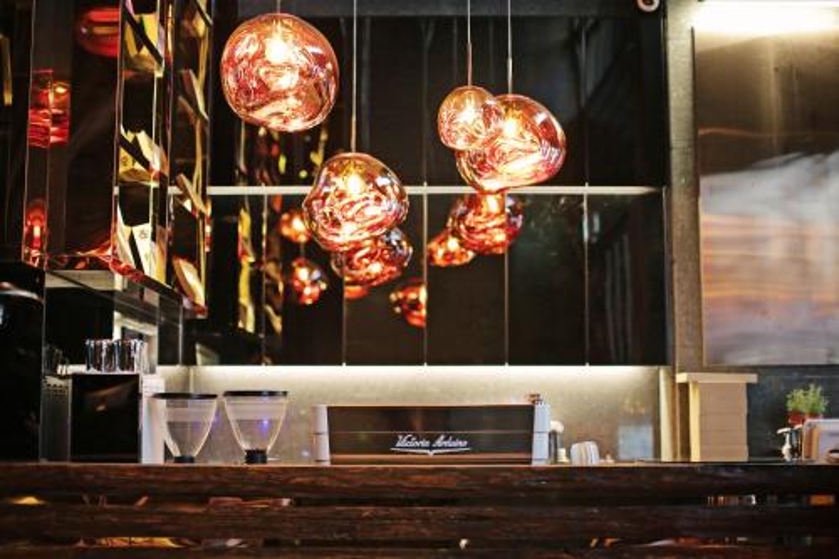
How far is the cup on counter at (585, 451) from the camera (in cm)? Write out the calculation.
Opposite edges: (569, 453), (599, 453)
True size ~ 12.8 cm
Size in the image = 599 - 569 = 30 px
Focal length ~ 1200 px
Depth = focal length * true size / size in the image = 1200 * 12.8 / 30 = 512.0 cm
